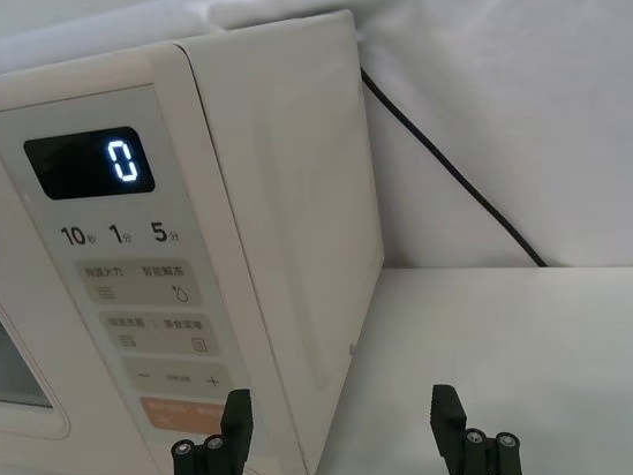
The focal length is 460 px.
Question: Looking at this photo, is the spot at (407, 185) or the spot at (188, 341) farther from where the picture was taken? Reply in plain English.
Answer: In terms of distance to the camera, between the spot at (407, 185) and the spot at (188, 341) the larger belongs to the spot at (407, 185).

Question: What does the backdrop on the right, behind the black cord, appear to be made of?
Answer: It appears to be made of white fabric.

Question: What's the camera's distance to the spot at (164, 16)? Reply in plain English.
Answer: The camera is separated from the spot at (164, 16) by 42.6 cm.

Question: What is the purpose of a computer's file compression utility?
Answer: It reduces the size of files so that they occupy less storage space and can be transferred more quickly.

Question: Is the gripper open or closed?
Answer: The gripper is open, as its two fingers are clearly apart.

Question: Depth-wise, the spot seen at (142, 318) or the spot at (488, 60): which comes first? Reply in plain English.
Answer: Between the spot seen at (142, 318) and the spot at (488, 60), the one that comes first in depth is the spot seen at (142, 318).

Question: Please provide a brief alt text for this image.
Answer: A white microwave oven with a lit digital display stands on a white surface, with a black cord behind it and two dark gripper fingers in the foreground.

